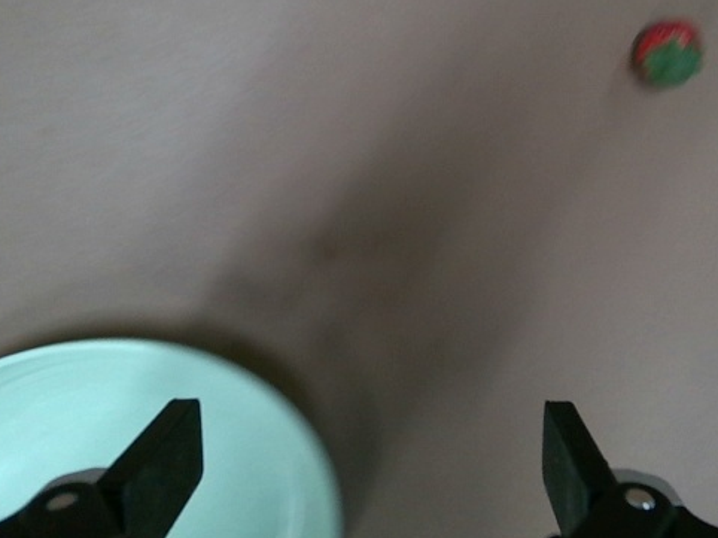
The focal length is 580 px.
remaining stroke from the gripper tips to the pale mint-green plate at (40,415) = 7.7cm
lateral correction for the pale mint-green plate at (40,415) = left
